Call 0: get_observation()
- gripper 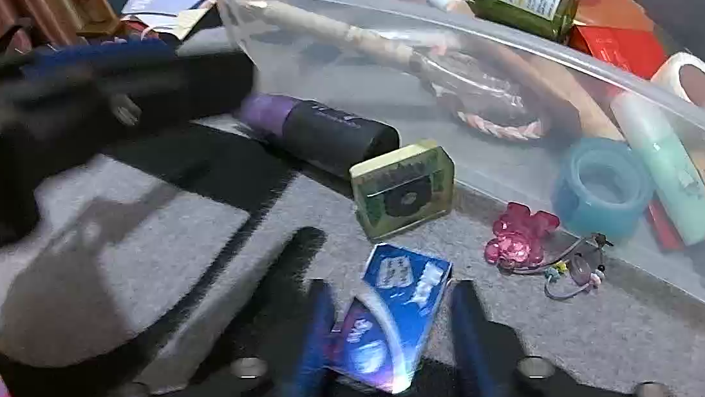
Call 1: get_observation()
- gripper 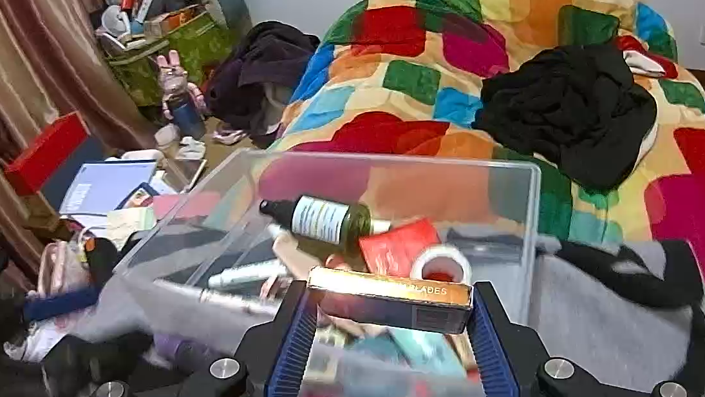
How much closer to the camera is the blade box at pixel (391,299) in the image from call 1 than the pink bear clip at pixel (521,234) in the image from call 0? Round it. 1 in
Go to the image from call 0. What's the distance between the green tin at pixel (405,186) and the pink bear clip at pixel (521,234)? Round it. 2 in
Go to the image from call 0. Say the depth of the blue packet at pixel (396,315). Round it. 5 in
